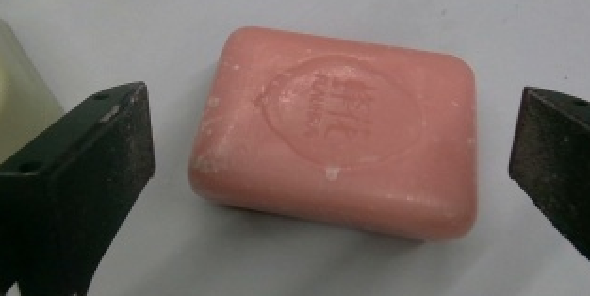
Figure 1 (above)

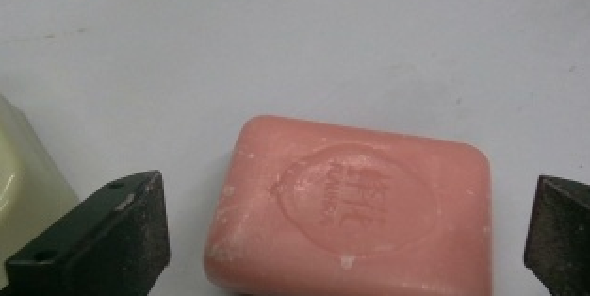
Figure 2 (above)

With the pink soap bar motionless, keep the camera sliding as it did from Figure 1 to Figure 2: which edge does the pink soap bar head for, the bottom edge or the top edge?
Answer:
the bottom edge
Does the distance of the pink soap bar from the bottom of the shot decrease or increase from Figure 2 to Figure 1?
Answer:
increase
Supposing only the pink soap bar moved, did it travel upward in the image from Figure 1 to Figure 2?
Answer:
no
